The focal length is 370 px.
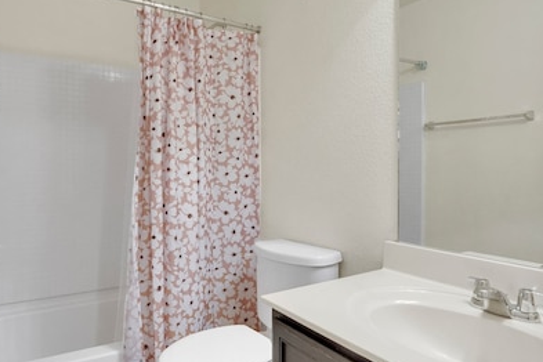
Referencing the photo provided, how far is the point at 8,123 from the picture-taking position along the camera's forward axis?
1.94m

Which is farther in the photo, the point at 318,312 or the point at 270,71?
the point at 270,71

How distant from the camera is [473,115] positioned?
4.11 feet

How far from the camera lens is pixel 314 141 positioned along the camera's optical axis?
5.57 ft

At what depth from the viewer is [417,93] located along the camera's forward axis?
1357 millimetres

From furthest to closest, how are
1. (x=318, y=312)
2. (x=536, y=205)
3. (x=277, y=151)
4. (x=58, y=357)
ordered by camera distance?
(x=277, y=151), (x=58, y=357), (x=536, y=205), (x=318, y=312)

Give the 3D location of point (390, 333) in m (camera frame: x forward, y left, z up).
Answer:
(1.01, -0.29, -0.39)

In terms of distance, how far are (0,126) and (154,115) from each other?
1.07m

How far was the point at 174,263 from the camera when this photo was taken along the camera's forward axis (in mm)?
1667

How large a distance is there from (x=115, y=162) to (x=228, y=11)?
1216mm

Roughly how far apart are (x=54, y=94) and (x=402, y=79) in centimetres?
195

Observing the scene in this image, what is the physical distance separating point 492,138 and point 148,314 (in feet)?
4.98

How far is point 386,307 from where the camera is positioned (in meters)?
1.04

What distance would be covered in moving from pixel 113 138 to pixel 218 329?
1.45m

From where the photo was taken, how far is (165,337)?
168cm

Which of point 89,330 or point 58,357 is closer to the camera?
point 58,357

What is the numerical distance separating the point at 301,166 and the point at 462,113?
70 cm

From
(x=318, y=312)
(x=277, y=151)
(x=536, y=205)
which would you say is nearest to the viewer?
(x=318, y=312)

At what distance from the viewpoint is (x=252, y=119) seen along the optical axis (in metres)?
1.99

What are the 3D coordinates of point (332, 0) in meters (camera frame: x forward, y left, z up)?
(1.57, -0.25, 0.77)

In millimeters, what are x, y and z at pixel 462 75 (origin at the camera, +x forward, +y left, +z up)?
(1263, -598, 343)

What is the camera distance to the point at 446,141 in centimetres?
132

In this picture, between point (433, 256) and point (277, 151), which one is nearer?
point (433, 256)
